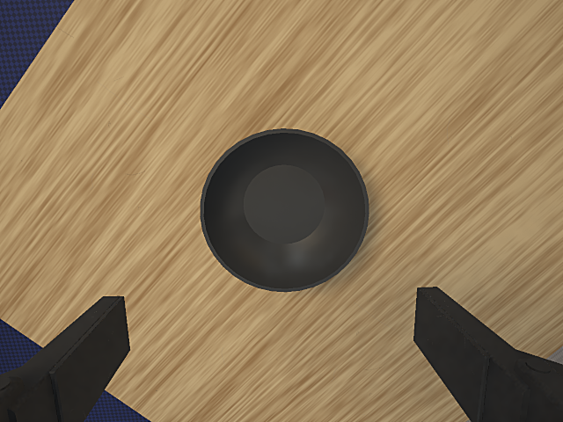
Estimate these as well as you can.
the depth at the surface at column 403, row 262?
314 millimetres
How far off is the bowl located at column 284, row 210 from whoever took this picture?
297 millimetres
What is the distance between the camera and the surface at column 138, row 75?
274 millimetres
